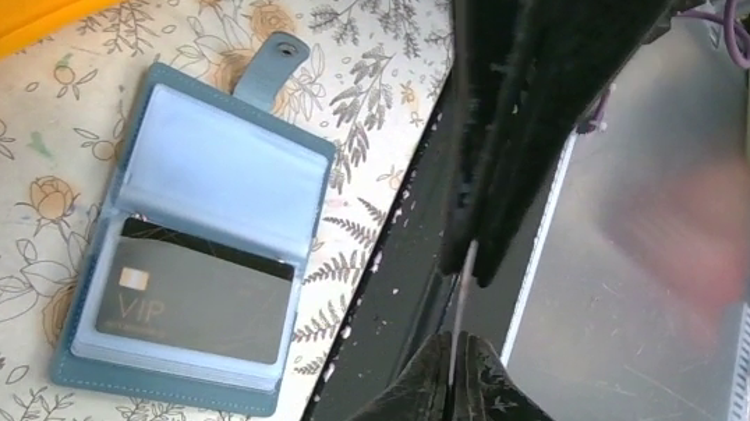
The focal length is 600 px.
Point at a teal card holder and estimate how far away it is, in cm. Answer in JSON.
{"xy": [222, 170], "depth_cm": 30.4}
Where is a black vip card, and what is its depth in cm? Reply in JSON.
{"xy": [198, 296], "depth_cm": 28.7}
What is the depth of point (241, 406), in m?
0.303
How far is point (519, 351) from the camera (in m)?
0.443
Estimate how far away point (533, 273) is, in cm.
46.4
